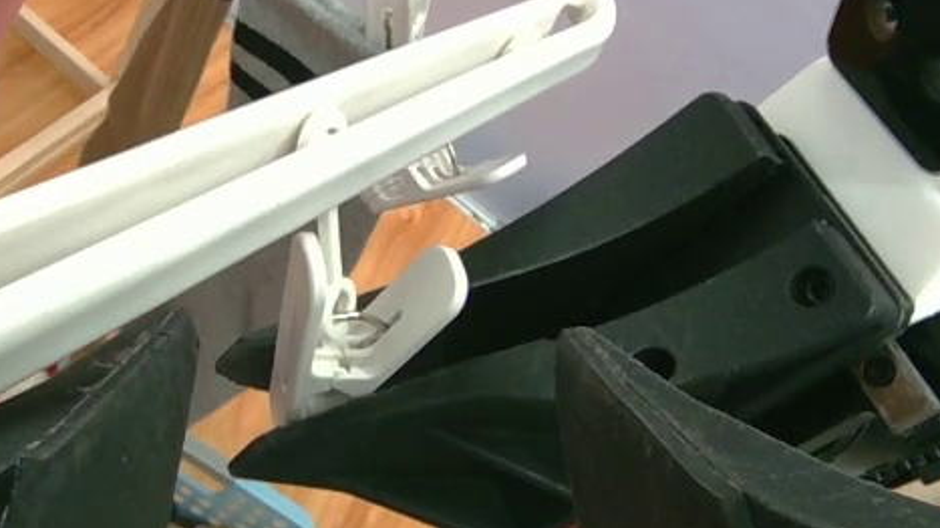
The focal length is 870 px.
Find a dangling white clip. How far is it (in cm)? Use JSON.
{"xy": [345, 345], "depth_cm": 17.3}
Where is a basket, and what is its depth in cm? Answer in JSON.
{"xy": [244, 506], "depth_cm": 55.9}
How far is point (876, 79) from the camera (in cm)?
17.4
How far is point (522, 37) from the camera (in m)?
0.198
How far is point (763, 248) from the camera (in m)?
0.179
